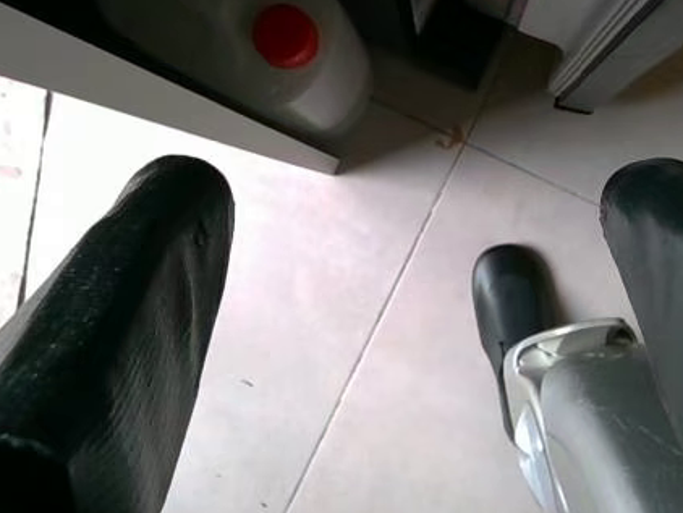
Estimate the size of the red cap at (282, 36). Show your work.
Actual size ≈ 4.3 cm
Edges: (253, 36), (318, 36)
Size in the image = 318 - 253 = 65 px
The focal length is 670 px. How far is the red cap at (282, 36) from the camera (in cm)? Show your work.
Distance = focal length * actual size / size in the image = 670 * 4.3 / 65 = 44.3 cm
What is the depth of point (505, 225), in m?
0.650
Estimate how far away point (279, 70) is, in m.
0.451
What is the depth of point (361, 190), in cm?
66.9
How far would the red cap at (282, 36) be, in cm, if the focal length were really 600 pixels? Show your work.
Distance = focal length * actual size / size in the image = 600 * 4.3 / 65 = 39.7 cm
